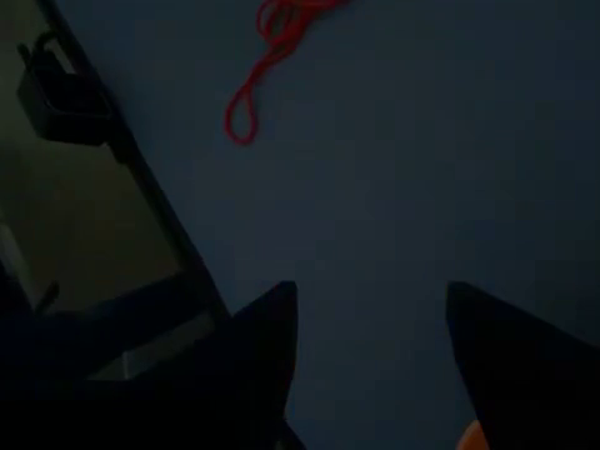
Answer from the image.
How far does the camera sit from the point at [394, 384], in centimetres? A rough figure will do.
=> ~22 centimetres
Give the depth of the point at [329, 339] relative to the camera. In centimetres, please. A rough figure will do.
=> ~24 centimetres
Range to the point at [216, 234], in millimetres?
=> ~278 millimetres
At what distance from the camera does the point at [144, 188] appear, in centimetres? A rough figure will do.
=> ~31 centimetres
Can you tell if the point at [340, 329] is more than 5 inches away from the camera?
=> yep
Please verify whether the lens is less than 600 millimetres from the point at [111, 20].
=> yep
